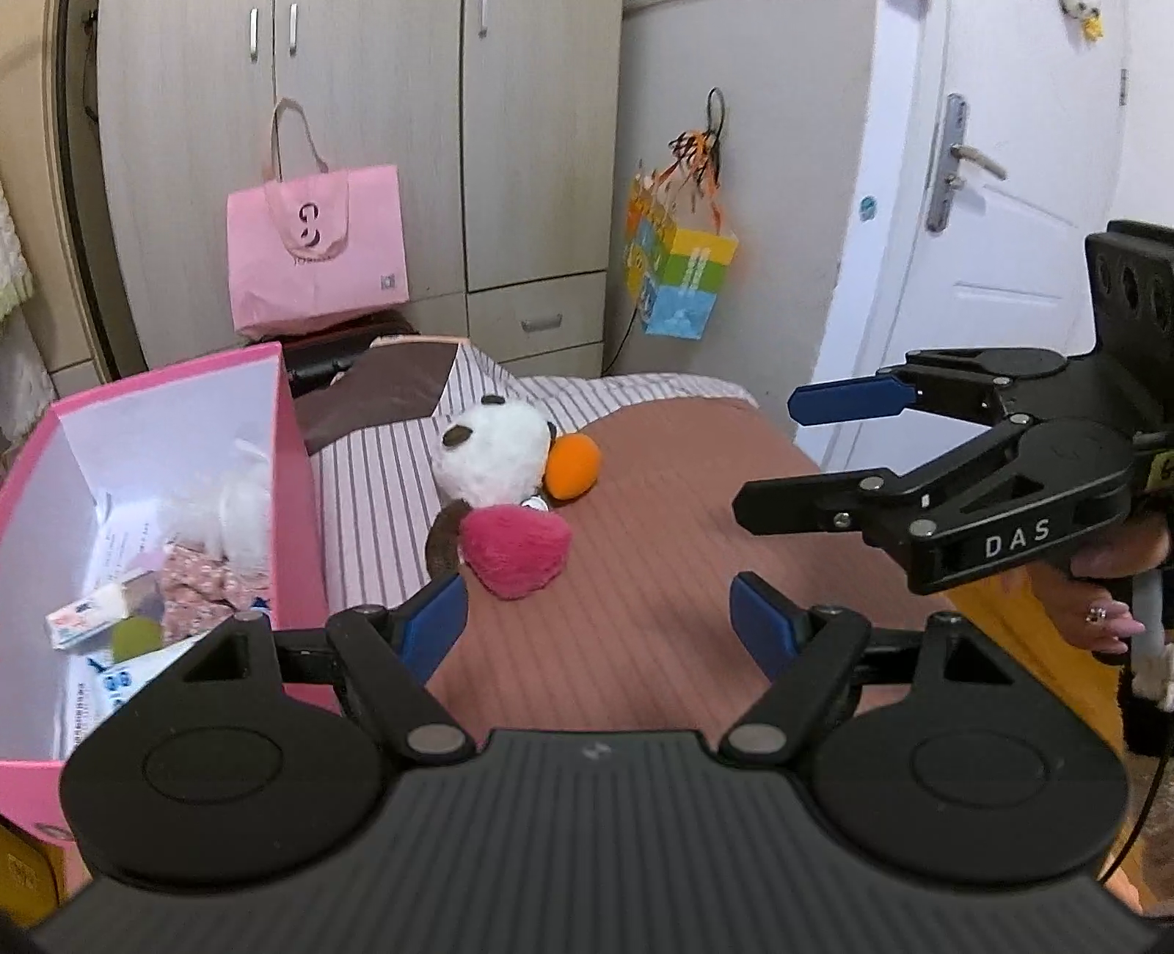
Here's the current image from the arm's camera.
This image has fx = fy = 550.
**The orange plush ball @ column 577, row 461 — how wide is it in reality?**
I'd say 0.037 meters.

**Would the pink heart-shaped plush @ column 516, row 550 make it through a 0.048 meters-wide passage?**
no

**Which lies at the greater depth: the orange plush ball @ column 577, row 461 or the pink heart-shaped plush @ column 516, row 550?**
The orange plush ball is farther.

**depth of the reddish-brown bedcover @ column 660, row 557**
Depth: 0.345 meters.

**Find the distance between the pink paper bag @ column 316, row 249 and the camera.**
Estimated at 0.780 meters.

